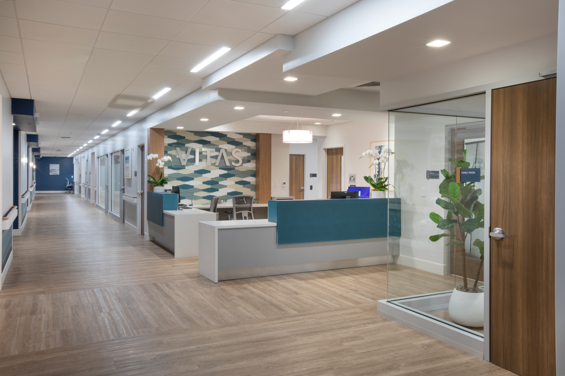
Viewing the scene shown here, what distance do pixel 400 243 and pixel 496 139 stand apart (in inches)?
52.2

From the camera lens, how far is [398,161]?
13.2 feet

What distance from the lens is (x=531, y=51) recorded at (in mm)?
2936

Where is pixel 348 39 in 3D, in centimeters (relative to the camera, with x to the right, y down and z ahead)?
(50, -113, 331)

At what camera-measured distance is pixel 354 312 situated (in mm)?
4246

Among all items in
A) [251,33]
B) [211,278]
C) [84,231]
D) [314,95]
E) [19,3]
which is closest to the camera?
[19,3]

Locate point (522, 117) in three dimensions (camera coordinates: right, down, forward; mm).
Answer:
(1604, -473, 2896)

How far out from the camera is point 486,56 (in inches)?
129

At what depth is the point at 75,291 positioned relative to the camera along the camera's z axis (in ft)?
16.3

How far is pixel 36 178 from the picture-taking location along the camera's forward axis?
29.0m

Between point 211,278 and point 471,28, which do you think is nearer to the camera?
point 471,28

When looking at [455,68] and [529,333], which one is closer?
[529,333]

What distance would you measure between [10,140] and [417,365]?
7087 millimetres

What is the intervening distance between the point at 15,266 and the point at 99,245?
2065mm

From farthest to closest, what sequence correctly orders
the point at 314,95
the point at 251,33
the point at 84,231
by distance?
the point at 84,231 > the point at 314,95 > the point at 251,33

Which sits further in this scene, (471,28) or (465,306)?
(465,306)

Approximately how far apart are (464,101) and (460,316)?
1.71 metres

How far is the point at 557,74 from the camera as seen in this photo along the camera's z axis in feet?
3.44

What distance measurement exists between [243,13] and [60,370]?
294cm

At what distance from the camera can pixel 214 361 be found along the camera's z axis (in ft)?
10.1

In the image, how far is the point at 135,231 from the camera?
395 inches

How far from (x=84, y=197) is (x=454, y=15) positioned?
971 inches

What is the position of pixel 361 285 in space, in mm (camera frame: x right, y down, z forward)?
(969, 1200, 5305)
